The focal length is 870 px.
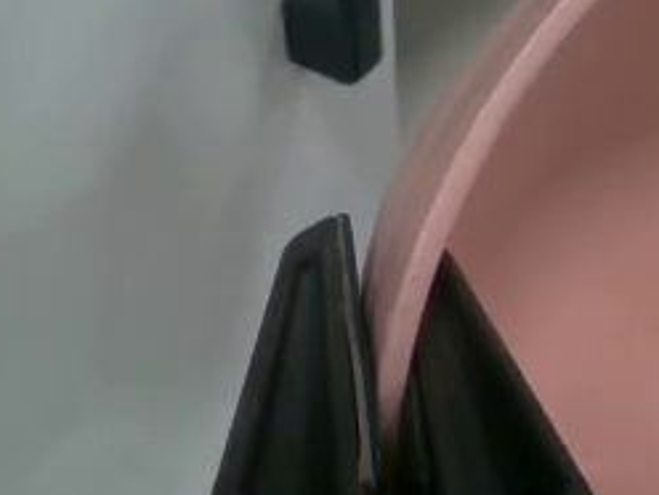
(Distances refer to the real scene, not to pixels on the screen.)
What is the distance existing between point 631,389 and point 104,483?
0.14 m

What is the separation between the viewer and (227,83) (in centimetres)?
19.2

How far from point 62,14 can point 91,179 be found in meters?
0.04

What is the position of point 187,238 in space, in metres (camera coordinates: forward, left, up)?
(0.208, 0.034, 0.002)

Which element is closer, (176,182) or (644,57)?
(644,57)

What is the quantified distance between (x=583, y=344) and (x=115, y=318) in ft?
0.34

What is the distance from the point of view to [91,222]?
0.581 feet

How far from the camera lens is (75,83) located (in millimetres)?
156

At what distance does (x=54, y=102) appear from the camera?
0.504 ft

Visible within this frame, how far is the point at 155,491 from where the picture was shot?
0.26m

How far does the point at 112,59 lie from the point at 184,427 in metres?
0.13

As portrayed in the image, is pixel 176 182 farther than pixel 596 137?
Yes

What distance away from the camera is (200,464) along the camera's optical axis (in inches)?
10.98

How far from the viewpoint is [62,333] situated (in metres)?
0.19

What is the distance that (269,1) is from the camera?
0.622 feet

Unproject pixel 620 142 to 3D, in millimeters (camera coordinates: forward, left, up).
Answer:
(144, -47, 17)

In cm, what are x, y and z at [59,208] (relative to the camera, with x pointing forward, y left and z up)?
(16.8, 5.2, 0.7)

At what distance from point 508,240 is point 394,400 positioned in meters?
0.06

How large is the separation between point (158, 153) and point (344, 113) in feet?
0.23

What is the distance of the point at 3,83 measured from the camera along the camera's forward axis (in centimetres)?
14.3
